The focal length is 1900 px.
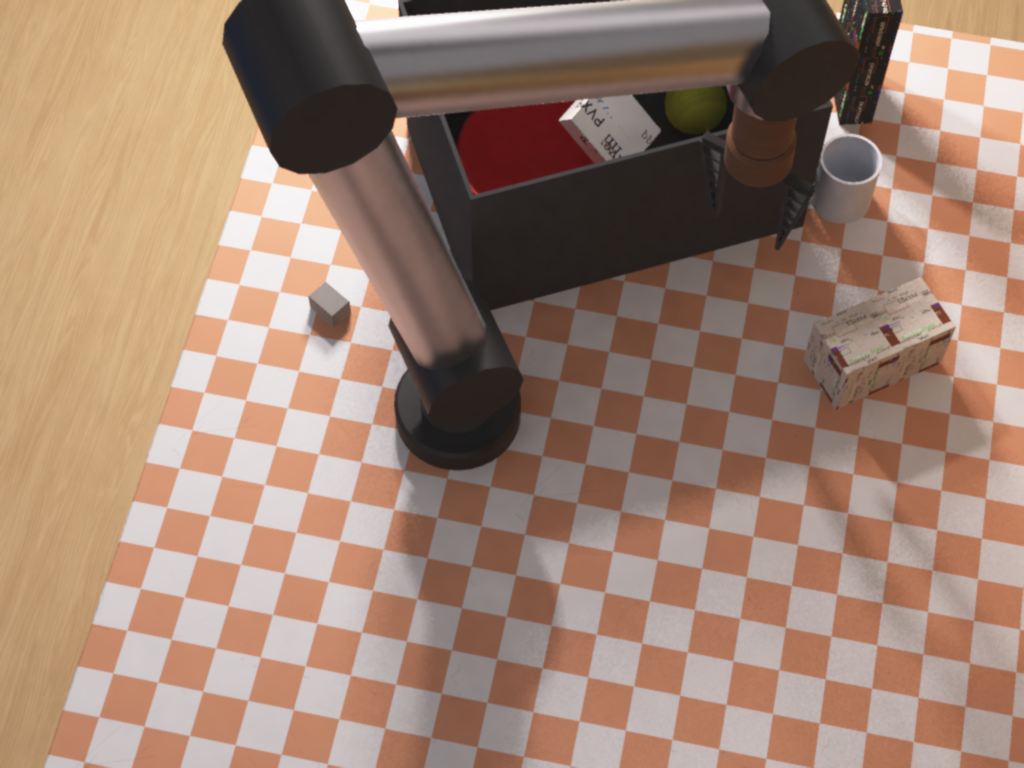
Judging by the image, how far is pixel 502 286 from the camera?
2.010 meters

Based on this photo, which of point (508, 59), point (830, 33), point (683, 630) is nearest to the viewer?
point (508, 59)

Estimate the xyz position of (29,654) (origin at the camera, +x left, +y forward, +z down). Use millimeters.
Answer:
(661, 2605, 370)

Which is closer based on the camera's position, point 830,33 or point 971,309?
point 830,33

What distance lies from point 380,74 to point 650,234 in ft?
2.203

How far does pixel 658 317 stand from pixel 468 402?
294mm

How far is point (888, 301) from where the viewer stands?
196.4cm

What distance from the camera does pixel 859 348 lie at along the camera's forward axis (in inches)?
76.26

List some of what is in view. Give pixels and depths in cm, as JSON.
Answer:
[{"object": "box", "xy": [878, 343], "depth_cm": 194.0}]

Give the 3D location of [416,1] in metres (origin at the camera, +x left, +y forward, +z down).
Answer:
(0.099, 1.972, -0.397)

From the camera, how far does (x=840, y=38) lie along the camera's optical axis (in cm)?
157.1

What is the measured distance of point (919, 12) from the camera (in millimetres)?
3149

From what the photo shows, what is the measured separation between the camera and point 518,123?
2.136 metres

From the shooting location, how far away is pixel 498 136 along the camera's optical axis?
2.129 meters

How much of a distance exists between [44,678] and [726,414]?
1113 millimetres

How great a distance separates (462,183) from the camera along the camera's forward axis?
1.872m

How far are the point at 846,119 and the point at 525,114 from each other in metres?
0.365

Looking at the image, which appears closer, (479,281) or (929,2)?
(479,281)
